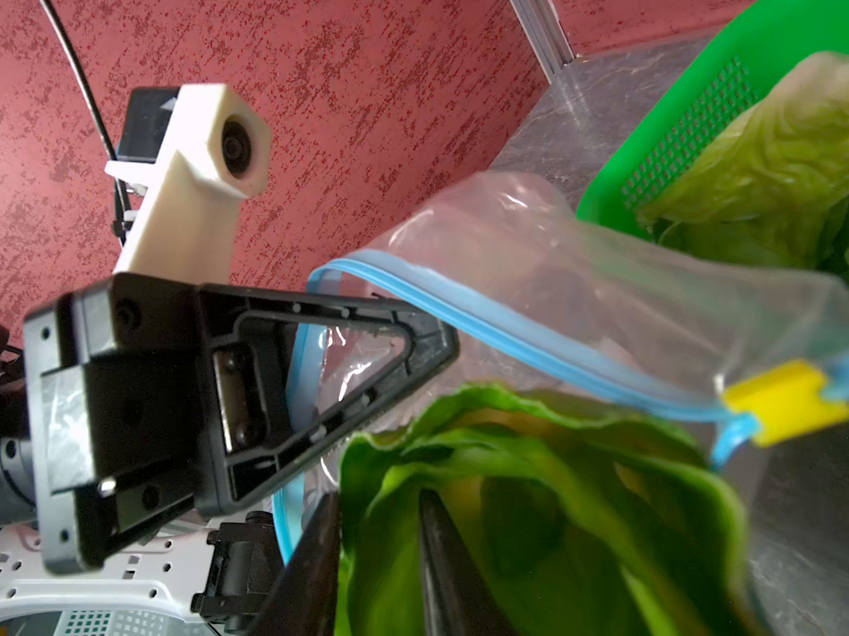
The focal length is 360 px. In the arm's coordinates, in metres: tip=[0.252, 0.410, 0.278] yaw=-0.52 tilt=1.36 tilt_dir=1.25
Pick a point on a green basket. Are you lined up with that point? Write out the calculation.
Green basket: pixel (783, 29)
Where the gripper would land if it went straight down: (374, 515)
Offset right in the picture ~ 0.271 m
Offset up in the picture ~ 0.309 m
Picture right, in the arm's axes = (cos(yaw), sin(yaw)) = (cos(-0.52), sin(-0.52)) = (0.868, -0.497)
Picture up, in the arm's axes = (-sin(yaw), cos(yaw)) = (0.497, 0.868)
Move = offset right * picture right + offset up * picture up = 0.271 * (0.868, -0.497) + 0.309 * (0.497, 0.868) = (0.389, 0.134) m
Goal = tip + move = (0.252, 0.410) + (0.389, 0.134) = (0.641, 0.544) m
Distance to move = sqrt(0.389**2 + 0.134**2) = 0.411 m
Lined up (within 0.02 m)? 0.411 >= 0.02, so no
